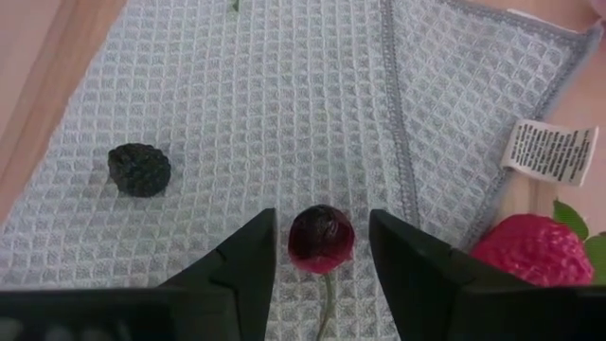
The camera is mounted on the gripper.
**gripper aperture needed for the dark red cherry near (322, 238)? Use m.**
0.022

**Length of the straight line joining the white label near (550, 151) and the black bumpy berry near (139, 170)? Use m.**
0.166

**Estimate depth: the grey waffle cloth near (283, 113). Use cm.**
14.0

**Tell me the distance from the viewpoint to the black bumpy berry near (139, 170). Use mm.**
122

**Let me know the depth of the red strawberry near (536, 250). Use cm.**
9.8

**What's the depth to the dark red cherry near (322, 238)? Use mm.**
101

